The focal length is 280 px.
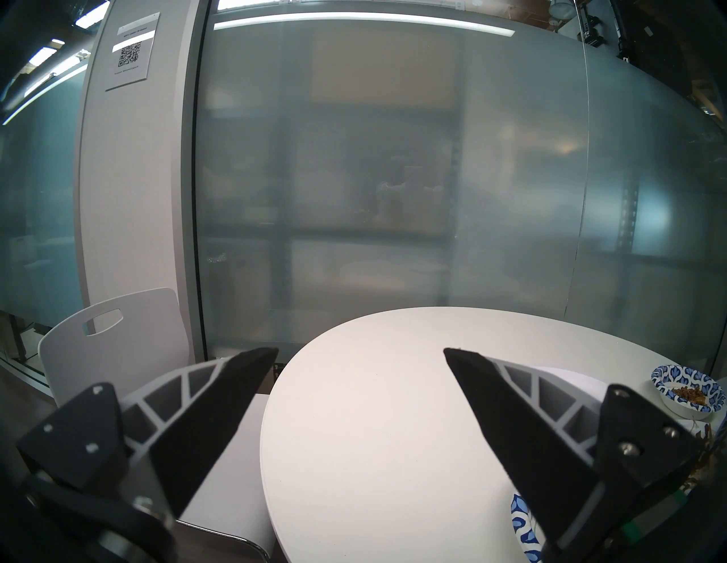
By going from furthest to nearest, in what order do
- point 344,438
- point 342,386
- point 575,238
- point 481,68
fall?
point 575,238 → point 481,68 → point 342,386 → point 344,438

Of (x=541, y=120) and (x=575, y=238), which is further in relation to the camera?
(x=575, y=238)

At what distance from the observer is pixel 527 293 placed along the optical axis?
0.934 metres

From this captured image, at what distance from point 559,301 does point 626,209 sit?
430 mm

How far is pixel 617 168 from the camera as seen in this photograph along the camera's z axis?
2.669 feet

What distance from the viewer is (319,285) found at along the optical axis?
3.135 feet

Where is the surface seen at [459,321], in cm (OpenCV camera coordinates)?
(26.9, 11.4, 75.4)

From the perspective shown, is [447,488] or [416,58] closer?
[447,488]

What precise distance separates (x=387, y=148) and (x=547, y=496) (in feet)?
3.012

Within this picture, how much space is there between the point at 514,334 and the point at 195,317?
102.5cm

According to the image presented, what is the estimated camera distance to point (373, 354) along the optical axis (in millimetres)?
547

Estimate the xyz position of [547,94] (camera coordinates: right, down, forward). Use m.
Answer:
(0.612, -0.612, 0.778)

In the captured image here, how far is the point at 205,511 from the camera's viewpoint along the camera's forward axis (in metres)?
0.291

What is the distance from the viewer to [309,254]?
931mm

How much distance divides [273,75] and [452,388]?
3.307 ft

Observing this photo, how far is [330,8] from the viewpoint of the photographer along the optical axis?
2.455 feet

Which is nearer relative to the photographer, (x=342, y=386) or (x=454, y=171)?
(x=342, y=386)

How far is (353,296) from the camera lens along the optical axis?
0.960 meters

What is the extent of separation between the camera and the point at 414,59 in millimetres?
781

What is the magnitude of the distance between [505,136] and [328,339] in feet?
2.692

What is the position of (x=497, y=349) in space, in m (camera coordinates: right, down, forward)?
(0.299, 0.153, 0.590)

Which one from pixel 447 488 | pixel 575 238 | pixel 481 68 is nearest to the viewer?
pixel 447 488

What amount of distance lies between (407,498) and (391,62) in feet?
3.434
